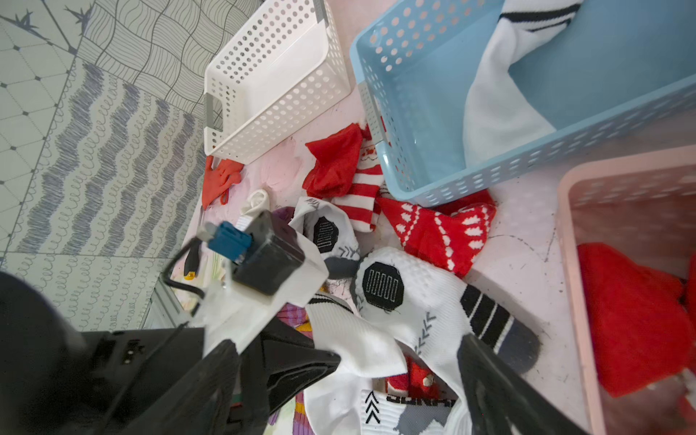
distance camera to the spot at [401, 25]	0.288 m
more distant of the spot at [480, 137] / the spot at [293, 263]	the spot at [480, 137]
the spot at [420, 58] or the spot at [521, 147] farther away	the spot at [420, 58]
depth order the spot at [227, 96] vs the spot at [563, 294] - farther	the spot at [227, 96]
